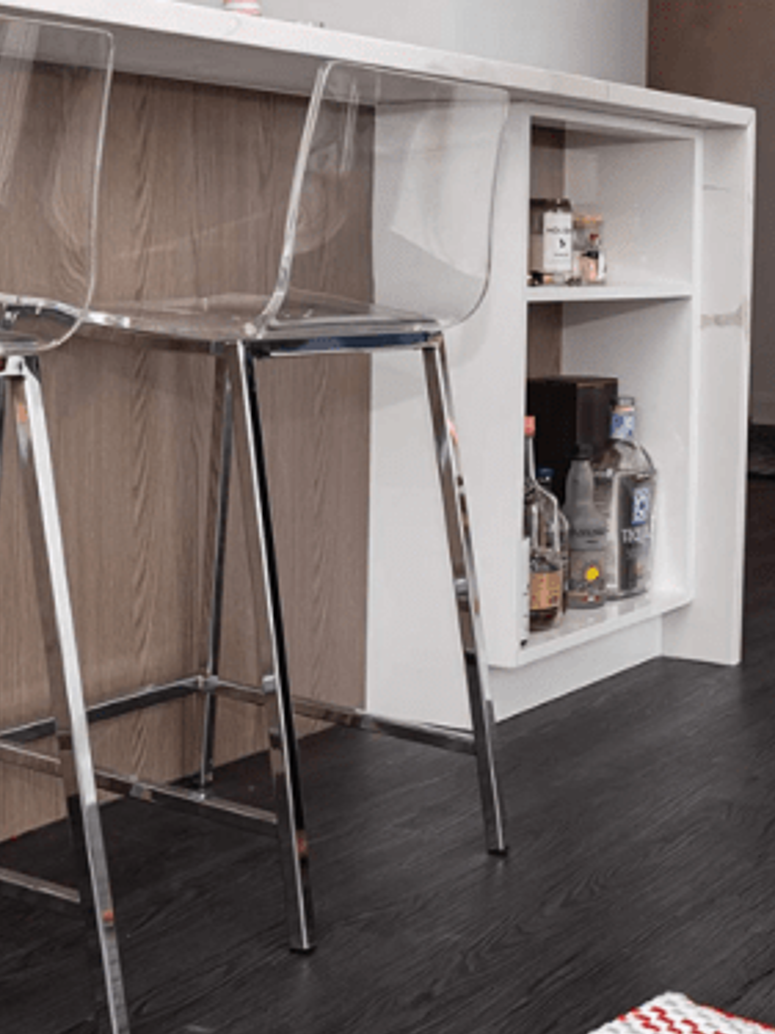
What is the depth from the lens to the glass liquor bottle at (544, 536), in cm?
245.3
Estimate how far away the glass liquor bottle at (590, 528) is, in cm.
262.9
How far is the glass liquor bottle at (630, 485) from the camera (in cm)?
267.4
